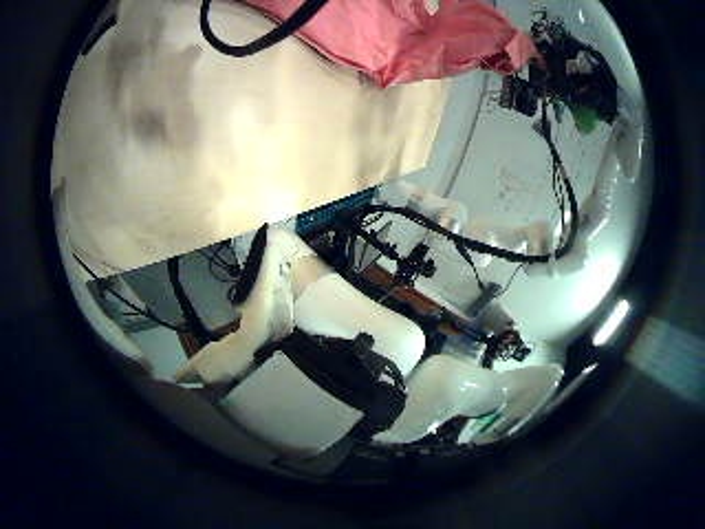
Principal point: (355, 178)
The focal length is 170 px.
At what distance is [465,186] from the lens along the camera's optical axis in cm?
112.8

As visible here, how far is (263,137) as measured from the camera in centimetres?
18.4

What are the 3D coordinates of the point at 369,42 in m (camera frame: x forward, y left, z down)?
(0.212, -0.022, -0.209)

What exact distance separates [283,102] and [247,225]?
6.98 inches

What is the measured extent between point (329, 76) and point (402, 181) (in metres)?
0.454

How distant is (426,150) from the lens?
2.549 ft

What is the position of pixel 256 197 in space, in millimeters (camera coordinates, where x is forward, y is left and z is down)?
(208, 135, 26)

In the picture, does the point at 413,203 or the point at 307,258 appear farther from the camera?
the point at 413,203

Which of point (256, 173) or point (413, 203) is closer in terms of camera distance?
point (256, 173)

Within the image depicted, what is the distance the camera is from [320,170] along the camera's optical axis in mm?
287

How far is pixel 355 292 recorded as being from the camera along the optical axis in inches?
7.63

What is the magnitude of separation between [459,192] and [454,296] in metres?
1.075

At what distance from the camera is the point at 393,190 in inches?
22.56

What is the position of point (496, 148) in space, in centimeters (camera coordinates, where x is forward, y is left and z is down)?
(93.5, -99.8, -21.0)

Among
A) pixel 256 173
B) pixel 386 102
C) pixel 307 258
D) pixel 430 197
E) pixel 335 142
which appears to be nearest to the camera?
pixel 256 173

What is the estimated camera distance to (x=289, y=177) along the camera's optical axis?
9.50 inches

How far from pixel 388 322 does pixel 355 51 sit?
359 millimetres

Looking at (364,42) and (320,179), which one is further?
(320,179)

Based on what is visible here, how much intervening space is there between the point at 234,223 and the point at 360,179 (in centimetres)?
28.2

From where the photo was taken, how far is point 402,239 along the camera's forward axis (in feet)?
5.131

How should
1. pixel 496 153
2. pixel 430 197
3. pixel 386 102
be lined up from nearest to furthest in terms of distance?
pixel 386 102
pixel 430 197
pixel 496 153

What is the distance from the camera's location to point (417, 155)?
69.2cm

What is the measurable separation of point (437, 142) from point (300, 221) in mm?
1195
